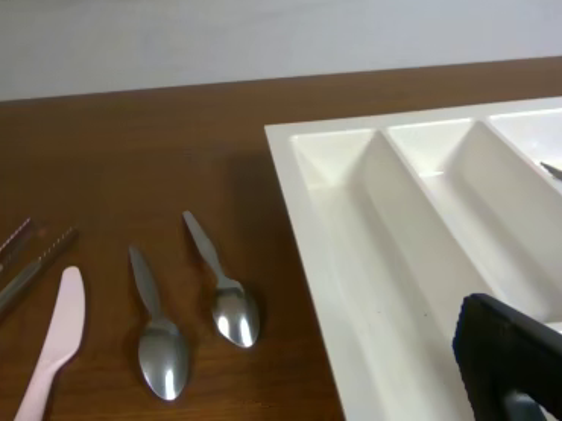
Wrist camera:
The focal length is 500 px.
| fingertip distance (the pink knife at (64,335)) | 0.244 metres. |
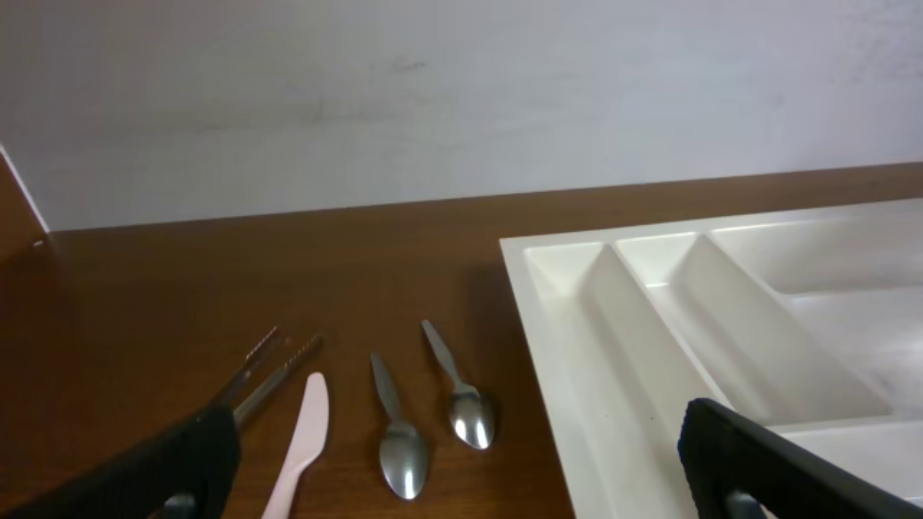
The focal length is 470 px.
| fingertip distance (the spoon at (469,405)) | 0.214 metres. |
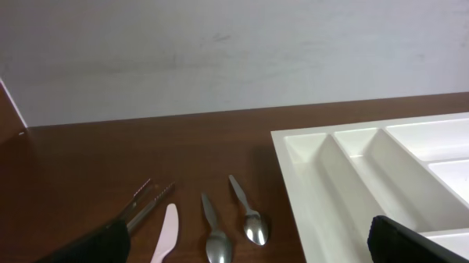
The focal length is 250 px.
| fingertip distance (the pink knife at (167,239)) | 0.245 metres. |
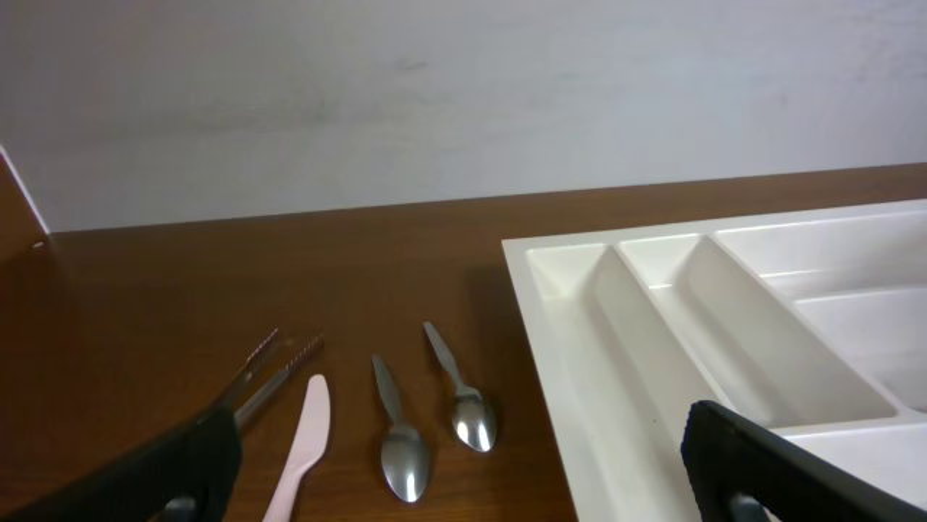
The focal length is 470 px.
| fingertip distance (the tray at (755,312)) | 0.317 metres. |
